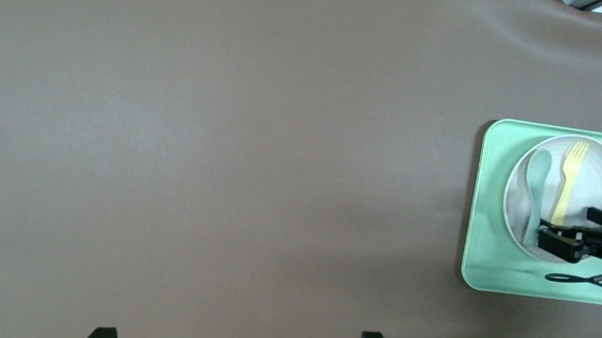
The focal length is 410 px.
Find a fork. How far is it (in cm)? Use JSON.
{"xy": [572, 163], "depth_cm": 62.1}
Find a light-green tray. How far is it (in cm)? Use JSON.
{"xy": [494, 266], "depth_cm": 63.8}
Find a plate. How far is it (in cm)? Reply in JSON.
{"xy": [586, 194], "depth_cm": 62.6}
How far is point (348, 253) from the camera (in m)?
0.629
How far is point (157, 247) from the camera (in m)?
0.611
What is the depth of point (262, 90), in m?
0.602
